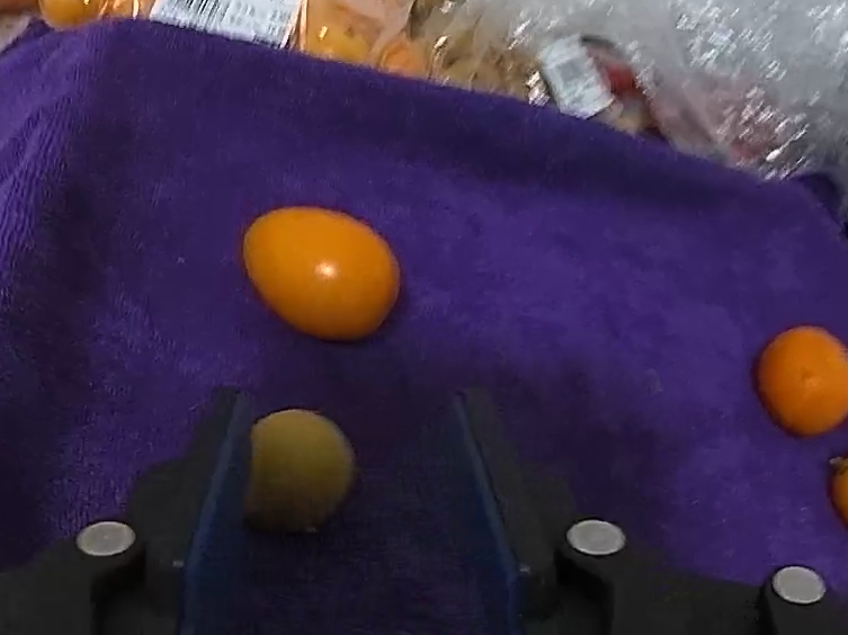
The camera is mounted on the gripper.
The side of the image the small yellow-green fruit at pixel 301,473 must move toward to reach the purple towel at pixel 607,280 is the right.
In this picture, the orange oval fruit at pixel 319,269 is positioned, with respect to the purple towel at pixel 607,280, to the left.
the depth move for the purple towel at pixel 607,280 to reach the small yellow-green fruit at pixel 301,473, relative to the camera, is closer
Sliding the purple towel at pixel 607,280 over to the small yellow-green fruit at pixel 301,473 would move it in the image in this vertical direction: down.
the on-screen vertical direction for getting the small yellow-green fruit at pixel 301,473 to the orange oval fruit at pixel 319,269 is up
